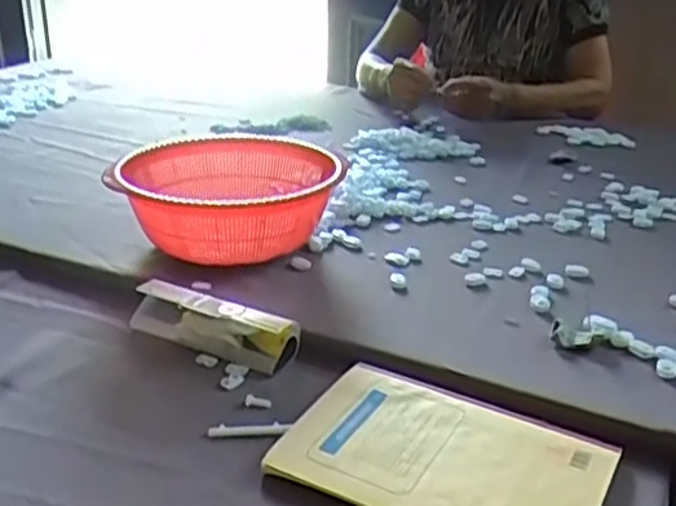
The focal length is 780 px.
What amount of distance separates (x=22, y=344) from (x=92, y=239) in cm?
21.1

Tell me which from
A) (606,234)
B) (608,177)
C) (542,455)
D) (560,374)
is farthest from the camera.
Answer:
(608,177)

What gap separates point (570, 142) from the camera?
130.7cm

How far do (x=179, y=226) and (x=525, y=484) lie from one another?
407mm

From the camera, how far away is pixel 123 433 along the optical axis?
0.574m

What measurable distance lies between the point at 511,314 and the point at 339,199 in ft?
0.973

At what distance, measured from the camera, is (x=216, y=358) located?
670 mm

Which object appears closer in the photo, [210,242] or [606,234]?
[210,242]

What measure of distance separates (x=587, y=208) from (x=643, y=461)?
50.0cm

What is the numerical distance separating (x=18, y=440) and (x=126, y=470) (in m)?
0.090

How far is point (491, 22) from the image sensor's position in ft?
4.810

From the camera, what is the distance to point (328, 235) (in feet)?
2.872

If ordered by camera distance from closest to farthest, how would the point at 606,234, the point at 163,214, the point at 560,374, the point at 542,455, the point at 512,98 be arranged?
the point at 542,455, the point at 560,374, the point at 163,214, the point at 606,234, the point at 512,98

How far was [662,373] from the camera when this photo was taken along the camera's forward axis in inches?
25.22

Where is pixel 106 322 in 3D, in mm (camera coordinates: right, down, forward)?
(-216, 65, 722)

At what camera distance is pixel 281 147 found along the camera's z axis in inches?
35.56

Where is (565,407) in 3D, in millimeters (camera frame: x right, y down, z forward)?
(171, 116, 587)

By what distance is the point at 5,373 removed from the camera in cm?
63.5

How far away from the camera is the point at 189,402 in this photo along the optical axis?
61.3cm

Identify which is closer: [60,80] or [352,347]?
[352,347]

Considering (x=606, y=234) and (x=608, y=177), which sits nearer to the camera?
(x=606, y=234)

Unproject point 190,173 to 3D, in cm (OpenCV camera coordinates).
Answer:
(-17.5, -9.4, 92.1)

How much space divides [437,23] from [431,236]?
0.844 meters
